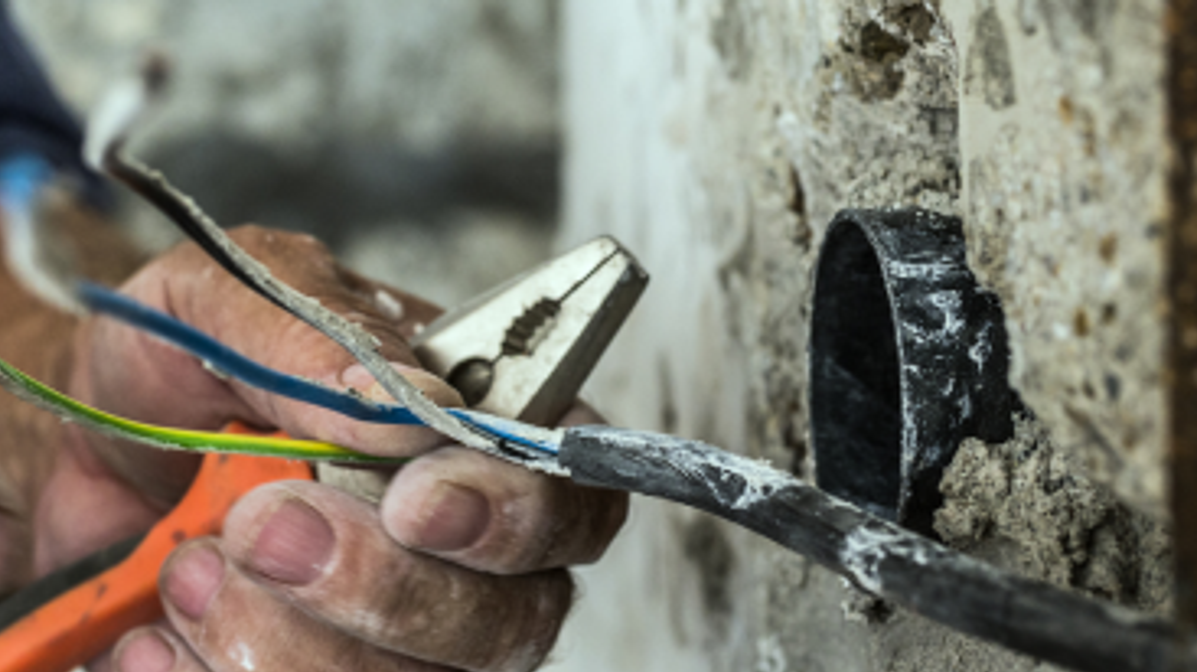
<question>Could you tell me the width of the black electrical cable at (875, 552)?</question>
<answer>0.4 in</answer>
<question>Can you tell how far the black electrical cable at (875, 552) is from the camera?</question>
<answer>11.4 in</answer>
